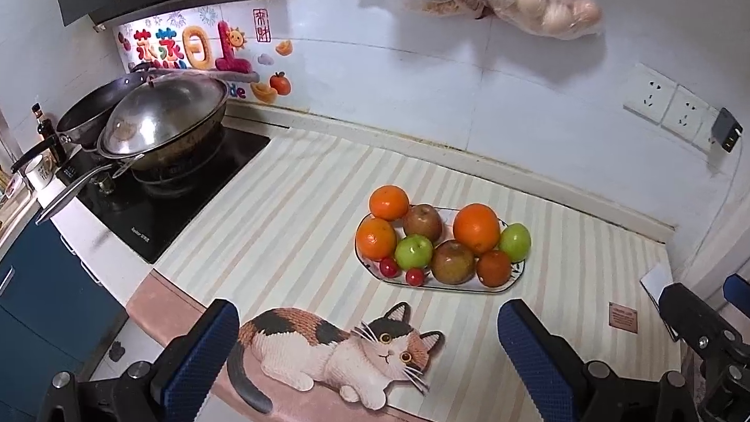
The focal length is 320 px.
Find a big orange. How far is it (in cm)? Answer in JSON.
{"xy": [475, 227], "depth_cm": 45.5}
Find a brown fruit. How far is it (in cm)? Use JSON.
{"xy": [452, 262], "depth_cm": 42.9}
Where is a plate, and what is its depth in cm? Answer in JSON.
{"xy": [473, 286], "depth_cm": 45.5}
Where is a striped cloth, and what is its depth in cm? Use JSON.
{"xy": [273, 241], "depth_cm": 53.0}
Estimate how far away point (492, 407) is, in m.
0.339
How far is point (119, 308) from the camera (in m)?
1.089
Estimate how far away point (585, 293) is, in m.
0.445
